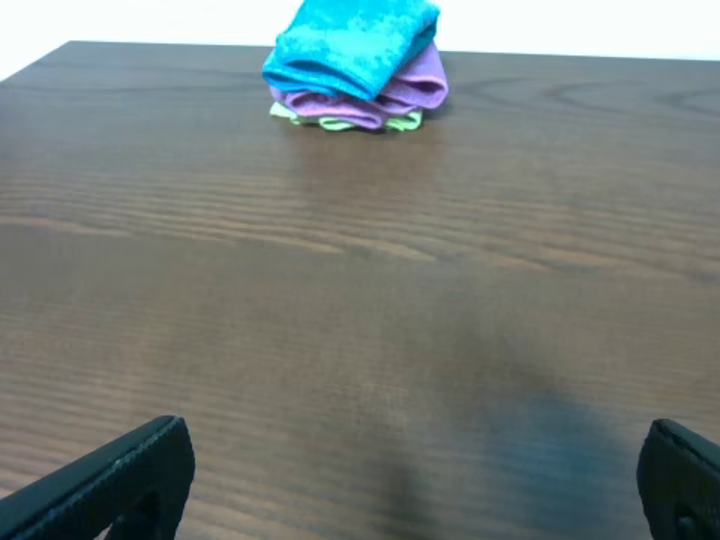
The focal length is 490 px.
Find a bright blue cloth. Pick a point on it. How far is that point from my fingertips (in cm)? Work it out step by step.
Where the fingertips would meet: at (406, 444), depth: about 9.5 cm
Bright blue cloth: at (350, 39), depth: about 38.9 cm
Ahead = object depth - fingertip depth = 38.9 - 9.5 = 29.4 cm
Right of the fingertips: about -4.8 cm
Down from the fingertips: about -22.0 cm
Total distance = sqrt(ahead^2 + right^2 + down^2) = sqrt(29.4^2 + (-4.8)^2 + (-22.0)^2) = 37.0 cm
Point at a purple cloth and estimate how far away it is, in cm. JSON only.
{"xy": [416, 90], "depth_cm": 42.5}
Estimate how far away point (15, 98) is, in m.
0.509
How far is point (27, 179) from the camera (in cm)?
40.2
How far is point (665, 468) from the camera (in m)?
0.086
